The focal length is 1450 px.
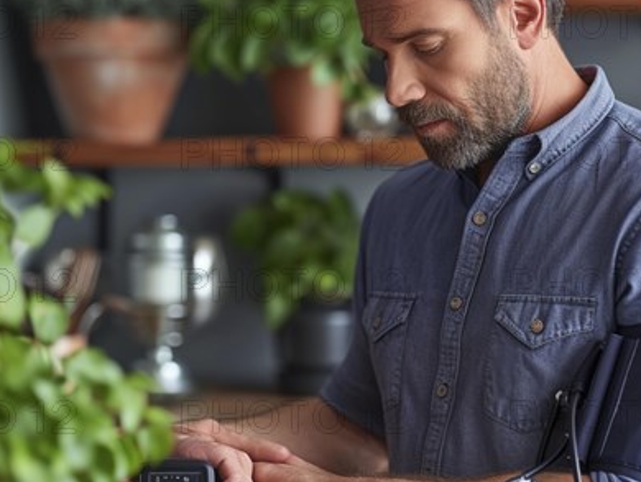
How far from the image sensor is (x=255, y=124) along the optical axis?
3.13m

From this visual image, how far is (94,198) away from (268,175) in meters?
2.23

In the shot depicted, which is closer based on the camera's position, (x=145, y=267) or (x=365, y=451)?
(x=365, y=451)

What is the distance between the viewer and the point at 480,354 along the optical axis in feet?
5.13

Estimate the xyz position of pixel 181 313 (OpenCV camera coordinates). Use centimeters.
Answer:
(-28, 15, 292)

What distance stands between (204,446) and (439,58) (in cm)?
51

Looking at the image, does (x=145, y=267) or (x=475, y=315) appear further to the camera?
(x=145, y=267)

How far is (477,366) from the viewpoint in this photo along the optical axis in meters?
1.57

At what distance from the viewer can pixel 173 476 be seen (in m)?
1.35

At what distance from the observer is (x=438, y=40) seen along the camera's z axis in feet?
5.31

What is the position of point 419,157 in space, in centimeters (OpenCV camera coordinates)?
(19, -16, 271)

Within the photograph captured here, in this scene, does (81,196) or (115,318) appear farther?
(115,318)

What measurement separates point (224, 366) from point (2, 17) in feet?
2.83

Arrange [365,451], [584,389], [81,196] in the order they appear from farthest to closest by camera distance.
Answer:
[365,451] > [584,389] > [81,196]

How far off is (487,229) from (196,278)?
1390 mm

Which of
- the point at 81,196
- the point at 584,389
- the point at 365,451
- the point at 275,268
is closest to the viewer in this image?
the point at 81,196

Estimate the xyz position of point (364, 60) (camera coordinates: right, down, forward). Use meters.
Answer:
(0.09, -0.36, 2.86)

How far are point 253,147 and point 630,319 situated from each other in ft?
4.81

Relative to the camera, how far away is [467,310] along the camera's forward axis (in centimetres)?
159

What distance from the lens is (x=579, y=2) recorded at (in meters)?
2.73

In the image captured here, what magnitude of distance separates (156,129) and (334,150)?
16.0 inches

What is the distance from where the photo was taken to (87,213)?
315 cm

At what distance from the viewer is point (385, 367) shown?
1699mm
